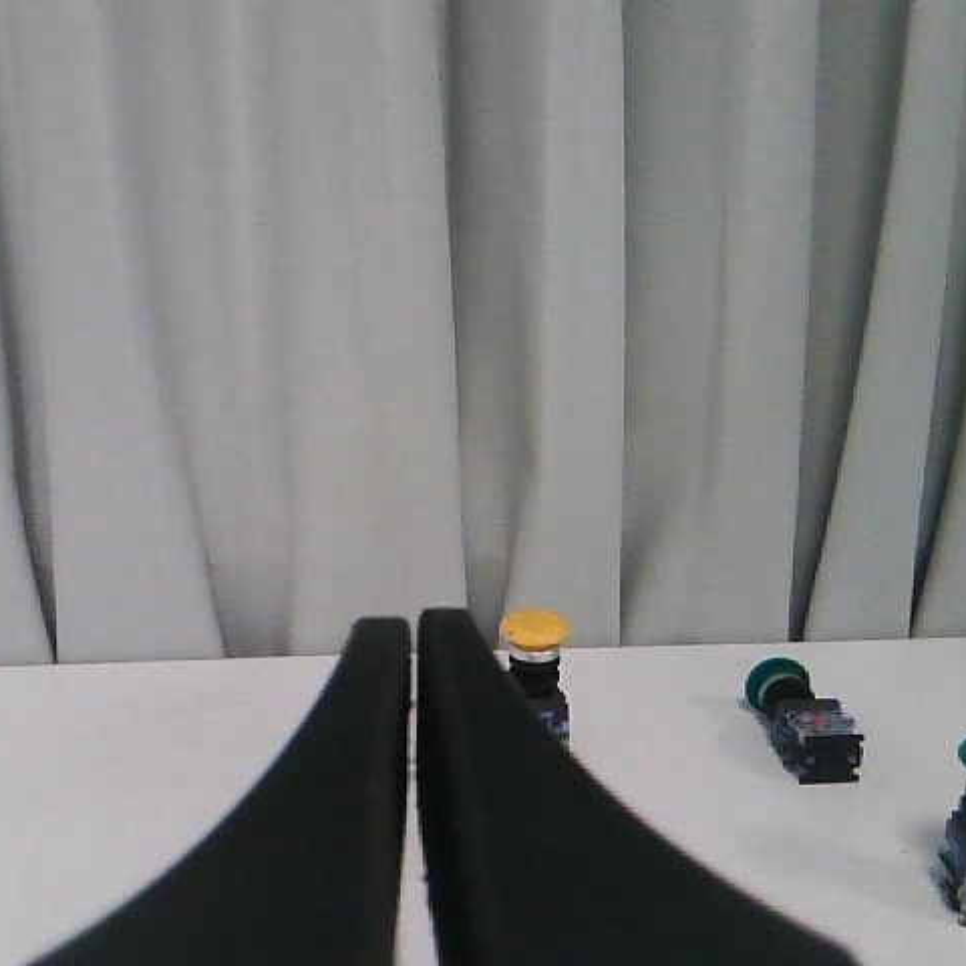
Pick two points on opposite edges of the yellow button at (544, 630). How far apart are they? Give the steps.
True size ≈ 3.8 cm
Edges: (502, 630), (570, 630)
Apparent size = 570 - 502 = 68 px
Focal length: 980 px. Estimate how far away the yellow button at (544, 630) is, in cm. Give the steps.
Depth = focal length · true size / apparent size = 980 · 3.8 / 68 = 54.8 cm
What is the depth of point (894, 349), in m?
0.624
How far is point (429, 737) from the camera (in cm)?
9.7
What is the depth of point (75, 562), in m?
0.652
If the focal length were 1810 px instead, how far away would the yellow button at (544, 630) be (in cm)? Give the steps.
Depth = focal length · true size / apparent size = 1810 · 3.8 / 68 = 101.1 cm
